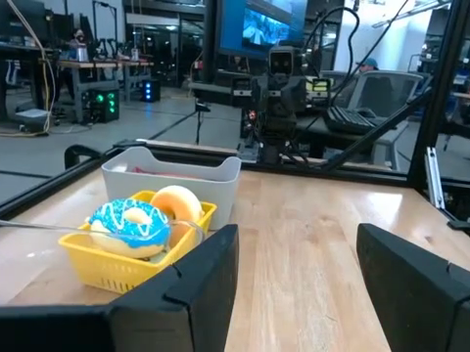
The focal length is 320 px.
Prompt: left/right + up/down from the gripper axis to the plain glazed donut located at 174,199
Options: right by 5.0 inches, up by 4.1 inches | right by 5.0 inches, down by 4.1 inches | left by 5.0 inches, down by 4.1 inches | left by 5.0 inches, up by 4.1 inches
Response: left by 5.0 inches, down by 4.1 inches

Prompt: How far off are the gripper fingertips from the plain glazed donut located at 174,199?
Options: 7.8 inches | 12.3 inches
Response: 12.3 inches

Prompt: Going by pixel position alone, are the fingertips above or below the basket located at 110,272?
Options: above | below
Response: above

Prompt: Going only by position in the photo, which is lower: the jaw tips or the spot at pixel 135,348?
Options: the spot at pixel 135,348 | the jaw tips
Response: the spot at pixel 135,348

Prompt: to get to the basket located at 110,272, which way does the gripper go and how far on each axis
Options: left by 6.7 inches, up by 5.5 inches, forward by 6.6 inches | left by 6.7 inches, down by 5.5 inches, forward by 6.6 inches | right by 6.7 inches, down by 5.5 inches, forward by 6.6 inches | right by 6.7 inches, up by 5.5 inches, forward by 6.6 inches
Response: left by 6.7 inches, down by 5.5 inches, forward by 6.6 inches

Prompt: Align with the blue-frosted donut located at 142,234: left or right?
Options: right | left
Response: left

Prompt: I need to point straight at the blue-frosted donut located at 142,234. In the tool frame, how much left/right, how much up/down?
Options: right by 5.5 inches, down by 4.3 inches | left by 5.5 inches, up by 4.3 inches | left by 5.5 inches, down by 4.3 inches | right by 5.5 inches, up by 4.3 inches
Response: left by 5.5 inches, down by 4.3 inches

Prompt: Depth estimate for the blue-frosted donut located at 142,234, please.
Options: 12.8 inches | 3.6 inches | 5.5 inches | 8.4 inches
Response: 12.8 inches

